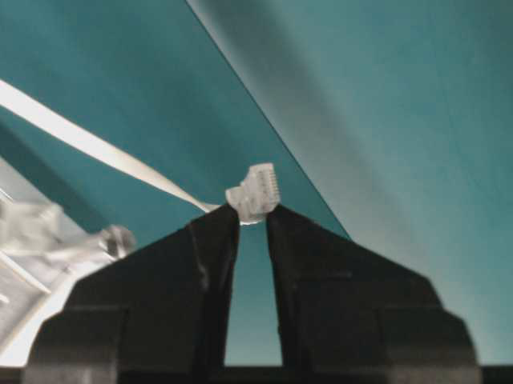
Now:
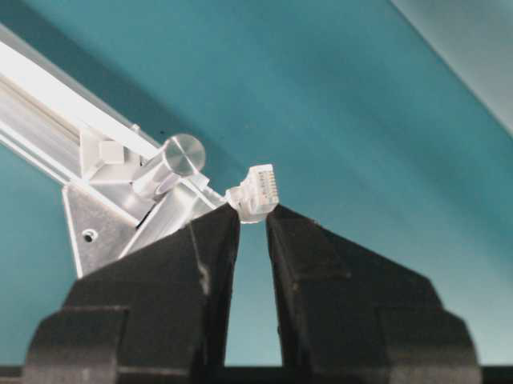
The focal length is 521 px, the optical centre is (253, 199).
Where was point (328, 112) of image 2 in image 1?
[207, 199]
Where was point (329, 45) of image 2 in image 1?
[212, 142]
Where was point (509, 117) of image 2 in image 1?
[341, 213]
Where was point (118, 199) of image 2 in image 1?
[31, 268]
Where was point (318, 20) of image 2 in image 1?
[205, 121]
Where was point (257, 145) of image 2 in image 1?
[148, 223]
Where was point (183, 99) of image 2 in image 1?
[88, 177]
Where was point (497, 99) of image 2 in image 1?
[333, 199]
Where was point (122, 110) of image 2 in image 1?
[31, 182]
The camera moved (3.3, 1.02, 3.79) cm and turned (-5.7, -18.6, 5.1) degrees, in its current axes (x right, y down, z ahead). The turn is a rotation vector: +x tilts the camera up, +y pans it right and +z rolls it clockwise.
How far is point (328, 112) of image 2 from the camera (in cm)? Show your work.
Same point in image 1: (207, 199)
Lens distortion: small
Corrected for the turn = (207, 199) rotated by (5.7, 18.6, -5.1) degrees = (377, 142)
Parallax in x = 377 - 328 = 49 px
Pixels from centre = 377 - 253 = 124 px
Depth = (focal length * move right - pixels from centre * move ahead) / parallax = (521 * 3.3 - 124 * 3.79) / 49 = (1719.3 - 469.96) / 49 = 1249.34 / 49 = 25.5 cm
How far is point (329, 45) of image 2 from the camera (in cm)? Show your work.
Same point in image 1: (212, 142)
Lens distortion: small
Corrected for the turn = (212, 142) rotated by (5.7, 18.6, -5.1) degrees = (377, 82)
Parallax in x = 377 - 329 = 48 px
Pixels from centre = 377 - 253 = 124 px
Depth = (focal length * move right - pixels from centre * move ahead) / parallax = (521 * 3.3 - 124 * 3.79) / 48 = (1719.3 - 469.96) / 48 = 1249.34 / 48 = 26.0 cm
